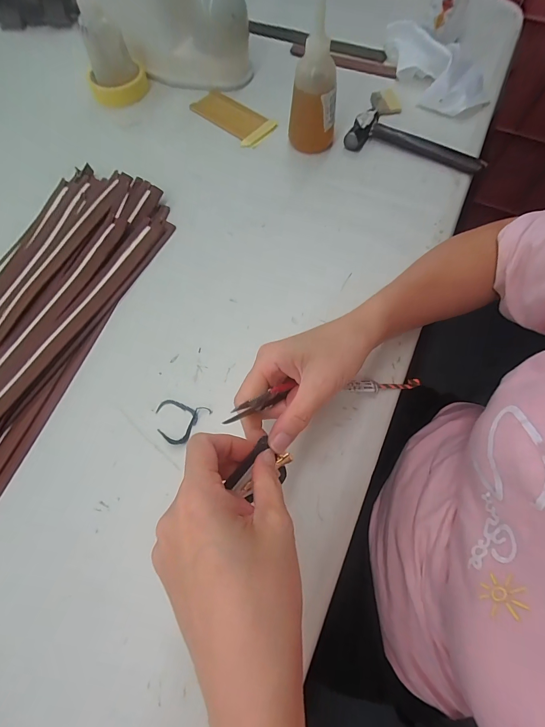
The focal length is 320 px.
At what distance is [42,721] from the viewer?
9.43 inches

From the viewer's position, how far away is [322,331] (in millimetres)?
260

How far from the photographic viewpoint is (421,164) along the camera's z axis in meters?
0.460

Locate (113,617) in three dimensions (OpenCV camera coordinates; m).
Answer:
(-0.130, 0.208, 0.265)

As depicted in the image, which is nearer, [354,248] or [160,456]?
[160,456]

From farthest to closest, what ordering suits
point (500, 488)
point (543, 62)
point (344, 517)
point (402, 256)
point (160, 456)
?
point (543, 62), point (402, 256), point (160, 456), point (344, 517), point (500, 488)

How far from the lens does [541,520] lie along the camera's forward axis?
20.5 cm

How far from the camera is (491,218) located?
1.051 m

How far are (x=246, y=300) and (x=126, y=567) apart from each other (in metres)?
0.283

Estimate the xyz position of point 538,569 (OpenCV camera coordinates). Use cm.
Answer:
(16.4, 12.7, 20.0)

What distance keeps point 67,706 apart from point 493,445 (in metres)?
0.380

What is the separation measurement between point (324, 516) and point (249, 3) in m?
1.261

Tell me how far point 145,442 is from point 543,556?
0.319 m

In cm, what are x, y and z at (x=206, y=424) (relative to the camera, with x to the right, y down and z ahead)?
(-6.6, 6.1, 32.3)

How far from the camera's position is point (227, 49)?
0.501 metres

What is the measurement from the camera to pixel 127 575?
0.276 metres

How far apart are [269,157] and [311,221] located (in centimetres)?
13.1

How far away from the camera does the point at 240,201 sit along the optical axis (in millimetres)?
461

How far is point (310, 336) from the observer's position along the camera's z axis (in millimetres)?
258

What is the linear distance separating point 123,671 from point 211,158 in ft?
1.937

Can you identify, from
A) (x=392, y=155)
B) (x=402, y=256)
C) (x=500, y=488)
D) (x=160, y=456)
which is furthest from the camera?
(x=392, y=155)

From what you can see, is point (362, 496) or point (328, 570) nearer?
point (328, 570)
